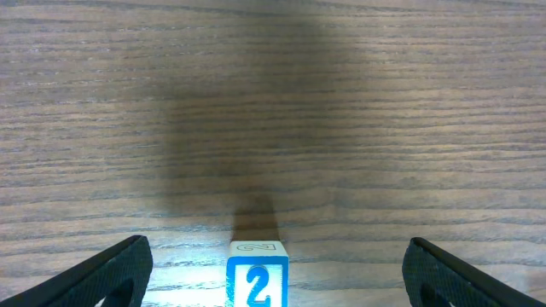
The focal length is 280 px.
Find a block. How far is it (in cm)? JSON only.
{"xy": [257, 272], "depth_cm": 12.9}
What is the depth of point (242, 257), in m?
0.129
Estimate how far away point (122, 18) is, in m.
0.161
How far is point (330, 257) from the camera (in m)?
0.166
